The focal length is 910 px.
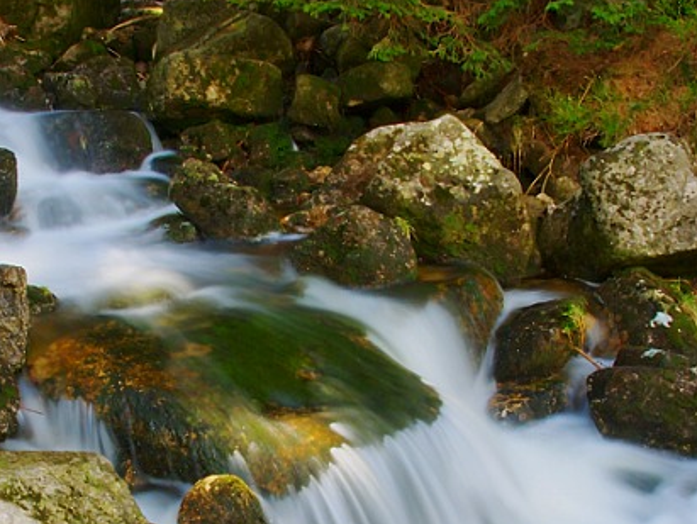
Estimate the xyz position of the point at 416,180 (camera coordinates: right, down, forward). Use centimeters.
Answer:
(59, -72, 844)

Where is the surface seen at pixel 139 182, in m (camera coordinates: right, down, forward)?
(-2.16, -0.83, 9.32)

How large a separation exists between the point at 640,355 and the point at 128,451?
4.13 meters

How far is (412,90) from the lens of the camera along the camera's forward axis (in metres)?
10.2

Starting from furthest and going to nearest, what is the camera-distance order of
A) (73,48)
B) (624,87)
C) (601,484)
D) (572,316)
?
(73,48) → (624,87) → (572,316) → (601,484)

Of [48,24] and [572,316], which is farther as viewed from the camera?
[48,24]

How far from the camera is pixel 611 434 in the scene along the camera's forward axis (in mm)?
6709

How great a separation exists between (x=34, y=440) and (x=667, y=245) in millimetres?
5676

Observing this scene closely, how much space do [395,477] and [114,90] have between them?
702 cm

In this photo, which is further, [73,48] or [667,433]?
[73,48]

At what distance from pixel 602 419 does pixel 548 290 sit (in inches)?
69.9

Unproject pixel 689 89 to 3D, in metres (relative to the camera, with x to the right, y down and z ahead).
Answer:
(3.22, -1.62, 9.38)

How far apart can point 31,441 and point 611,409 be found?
13.5ft

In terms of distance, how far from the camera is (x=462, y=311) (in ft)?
24.5

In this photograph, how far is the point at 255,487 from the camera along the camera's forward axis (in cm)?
493

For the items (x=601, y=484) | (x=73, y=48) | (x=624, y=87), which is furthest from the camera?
(x=73, y=48)

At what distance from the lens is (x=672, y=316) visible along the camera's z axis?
7.58 m

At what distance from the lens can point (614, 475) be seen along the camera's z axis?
6394mm

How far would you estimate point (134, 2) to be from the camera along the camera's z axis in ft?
43.1

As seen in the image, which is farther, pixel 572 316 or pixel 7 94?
pixel 7 94

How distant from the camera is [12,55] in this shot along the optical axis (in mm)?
10680

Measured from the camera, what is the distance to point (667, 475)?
21.1ft

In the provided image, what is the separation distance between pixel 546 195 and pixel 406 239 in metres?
2.15
